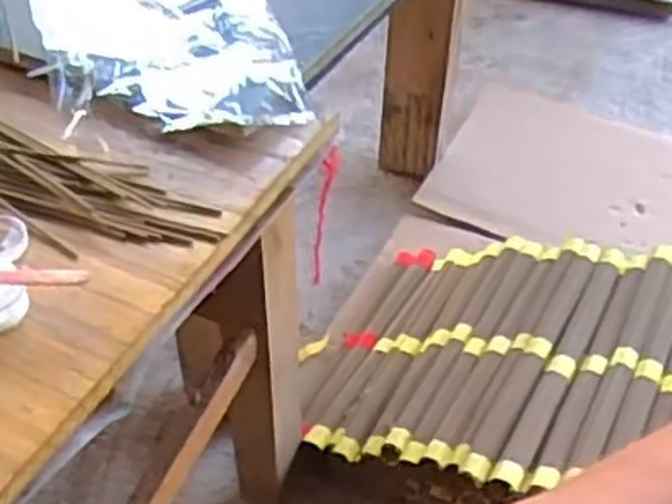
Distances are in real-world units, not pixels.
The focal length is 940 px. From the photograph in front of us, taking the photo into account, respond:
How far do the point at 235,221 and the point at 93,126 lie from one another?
0.128 metres

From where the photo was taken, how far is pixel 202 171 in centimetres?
60.5

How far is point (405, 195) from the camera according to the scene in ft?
4.185

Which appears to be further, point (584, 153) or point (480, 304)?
point (584, 153)

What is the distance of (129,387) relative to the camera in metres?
0.506

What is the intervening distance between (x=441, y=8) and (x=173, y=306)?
2.339 ft

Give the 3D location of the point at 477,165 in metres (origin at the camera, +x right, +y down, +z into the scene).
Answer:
(0.184, -0.114, 1.280)

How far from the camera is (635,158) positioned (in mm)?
1295

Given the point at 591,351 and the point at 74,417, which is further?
the point at 591,351

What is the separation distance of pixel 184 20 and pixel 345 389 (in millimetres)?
425

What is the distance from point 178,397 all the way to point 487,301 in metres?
0.345

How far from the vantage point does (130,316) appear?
0.510m

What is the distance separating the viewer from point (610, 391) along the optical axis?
820 mm

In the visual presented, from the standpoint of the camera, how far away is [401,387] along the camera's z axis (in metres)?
0.914

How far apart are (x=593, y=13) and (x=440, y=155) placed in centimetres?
46.1

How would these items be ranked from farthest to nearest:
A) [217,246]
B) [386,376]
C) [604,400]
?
1. [386,376]
2. [604,400]
3. [217,246]

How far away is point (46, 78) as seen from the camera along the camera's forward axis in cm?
66.4

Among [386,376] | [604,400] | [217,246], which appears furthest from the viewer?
[386,376]

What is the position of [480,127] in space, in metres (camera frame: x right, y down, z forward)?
(0.197, -0.171, 1.340)

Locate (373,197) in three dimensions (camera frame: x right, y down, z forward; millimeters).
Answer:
(47, -71, 1246)

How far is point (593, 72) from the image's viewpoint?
1464mm

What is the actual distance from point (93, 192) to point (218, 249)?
0.093 metres

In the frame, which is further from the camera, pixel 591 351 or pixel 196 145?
pixel 591 351
